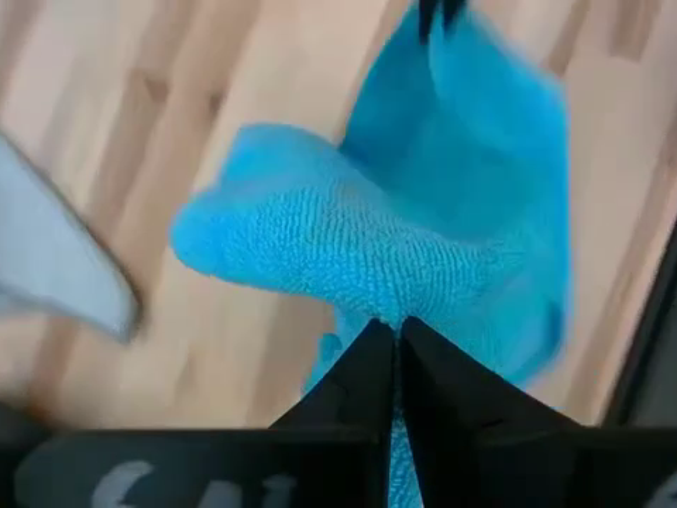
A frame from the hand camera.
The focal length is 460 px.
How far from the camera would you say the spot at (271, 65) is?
About 33.6 centimetres
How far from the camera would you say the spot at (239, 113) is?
About 33.8 centimetres
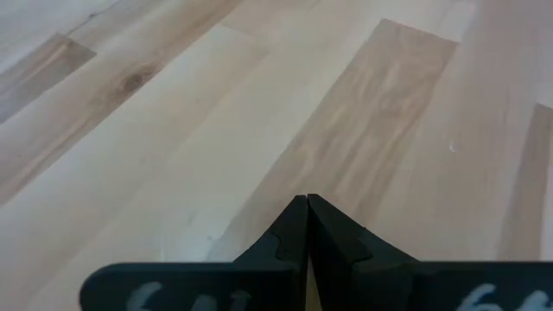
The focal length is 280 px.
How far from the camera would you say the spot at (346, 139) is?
About 12.9 centimetres
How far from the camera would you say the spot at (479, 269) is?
About 3.4 centimetres
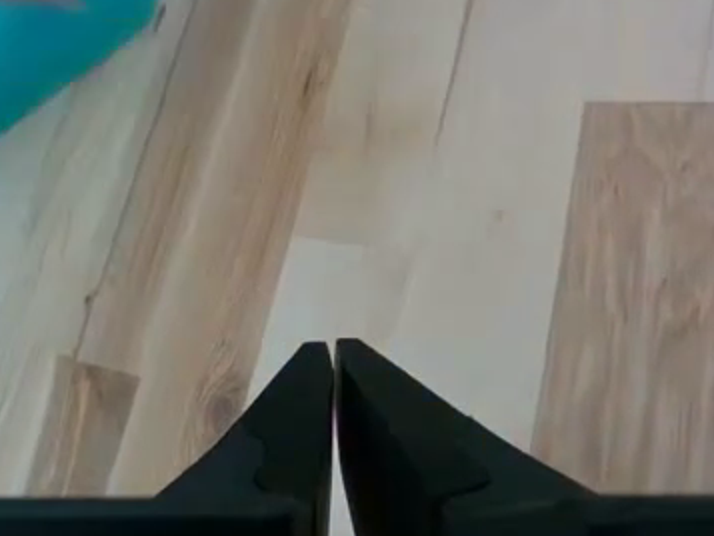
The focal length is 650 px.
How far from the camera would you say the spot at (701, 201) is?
About 19.3 centimetres
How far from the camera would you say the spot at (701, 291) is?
About 18.6 centimetres
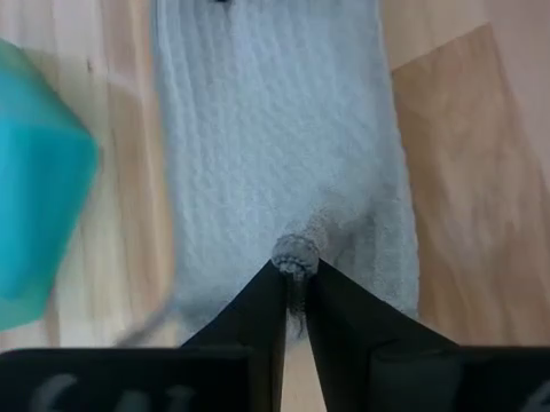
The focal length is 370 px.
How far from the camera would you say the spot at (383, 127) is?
About 12.9 centimetres
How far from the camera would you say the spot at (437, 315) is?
About 12.0 centimetres
